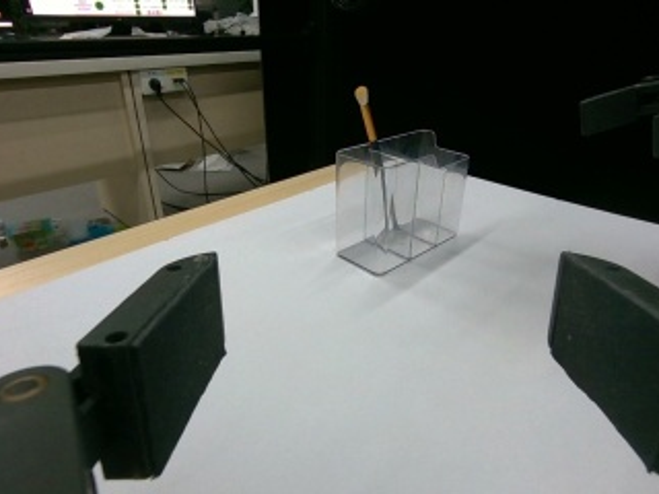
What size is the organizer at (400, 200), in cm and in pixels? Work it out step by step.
Real size ≈ 12.3 cm
Edge pixels: (402, 136), (402, 262)
Size in pixels = 262 − 136 = 126 px
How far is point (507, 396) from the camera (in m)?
0.280
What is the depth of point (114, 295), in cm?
36.1
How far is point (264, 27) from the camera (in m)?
1.277
